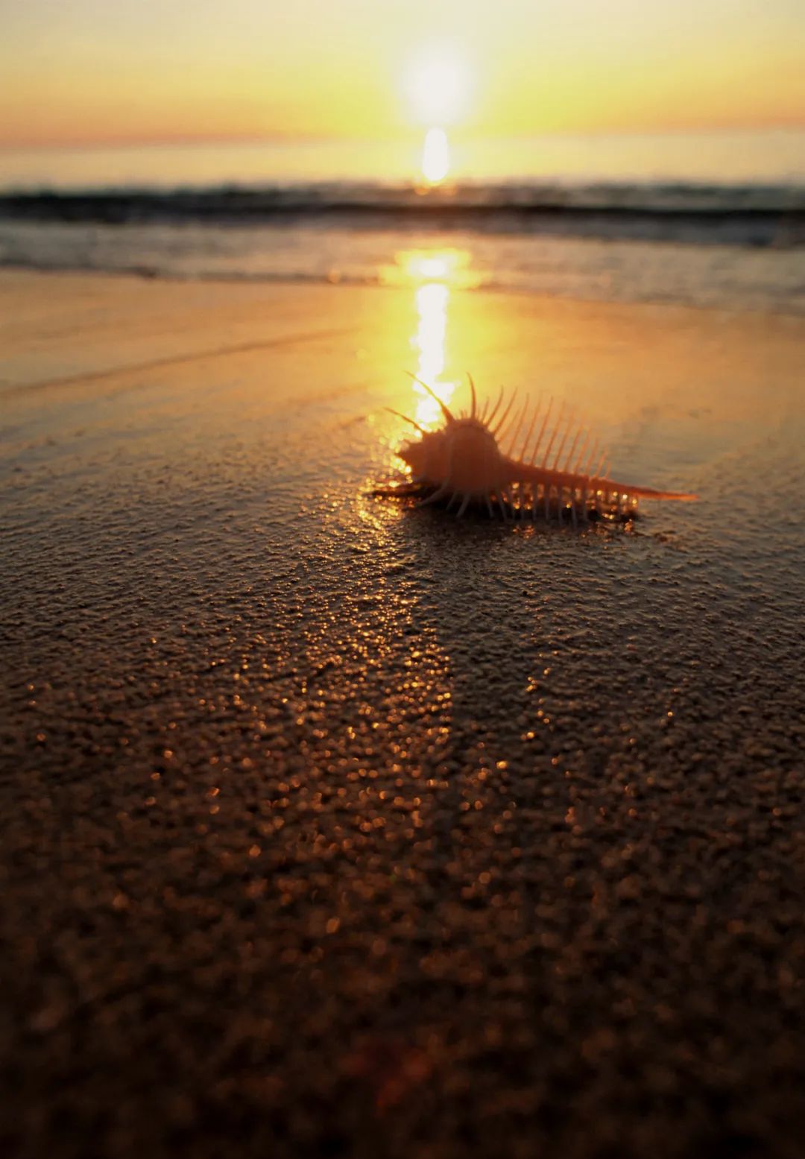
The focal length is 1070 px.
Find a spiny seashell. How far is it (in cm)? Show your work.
Position in the image: (522, 474)
Edge pixels: (405, 444), (696, 497)
Size in pixels = √((696 - 405)² + (497 - 444)²) = 296 px
Real size ≈ 10.5 cm
Distance = focal length × real size / size in pixels = 1070 × 10.5 / 296 = 38.0 cm
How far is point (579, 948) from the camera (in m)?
0.251
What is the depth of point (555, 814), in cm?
27.0
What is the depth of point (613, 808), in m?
0.272
